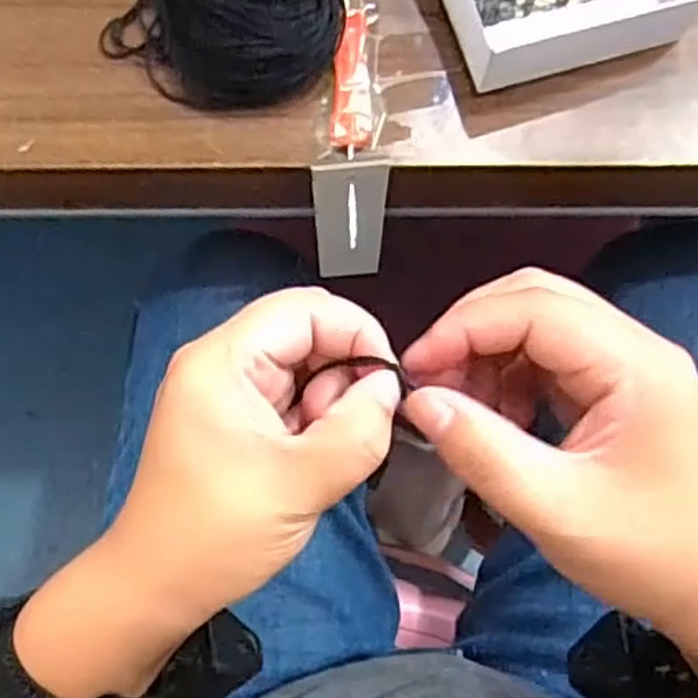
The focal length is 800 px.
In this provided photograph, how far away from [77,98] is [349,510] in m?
0.27

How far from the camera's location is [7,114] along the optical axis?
34.2cm

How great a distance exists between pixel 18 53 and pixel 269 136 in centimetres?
11.9

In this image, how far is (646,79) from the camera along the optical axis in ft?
1.15

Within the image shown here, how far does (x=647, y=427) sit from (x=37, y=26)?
0.31 metres

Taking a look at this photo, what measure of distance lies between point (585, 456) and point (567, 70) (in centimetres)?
19.1

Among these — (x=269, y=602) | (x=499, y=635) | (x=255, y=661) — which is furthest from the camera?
(x=499, y=635)

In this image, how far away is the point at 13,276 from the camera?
106.5 cm

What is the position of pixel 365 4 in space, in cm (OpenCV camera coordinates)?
(0.7, -15.3, 36.0)

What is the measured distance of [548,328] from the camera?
0.23m

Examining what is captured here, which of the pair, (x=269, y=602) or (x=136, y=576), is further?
(x=269, y=602)

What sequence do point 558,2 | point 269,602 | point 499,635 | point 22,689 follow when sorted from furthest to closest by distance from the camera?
point 499,635
point 269,602
point 558,2
point 22,689

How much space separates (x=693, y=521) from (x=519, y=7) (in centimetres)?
23.7

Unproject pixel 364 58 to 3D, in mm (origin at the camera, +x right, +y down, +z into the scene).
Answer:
(6, -127, 352)

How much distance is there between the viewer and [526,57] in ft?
1.08

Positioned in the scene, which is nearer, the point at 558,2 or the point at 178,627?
the point at 178,627

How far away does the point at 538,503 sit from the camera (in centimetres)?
23.0

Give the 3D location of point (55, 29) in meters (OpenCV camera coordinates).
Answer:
(-0.131, -0.143, 0.356)

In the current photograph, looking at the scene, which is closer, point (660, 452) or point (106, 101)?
point (660, 452)

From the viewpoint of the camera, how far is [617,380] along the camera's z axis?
229 millimetres

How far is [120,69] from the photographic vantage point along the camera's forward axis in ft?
1.15

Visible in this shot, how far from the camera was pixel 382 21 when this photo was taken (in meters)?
0.36
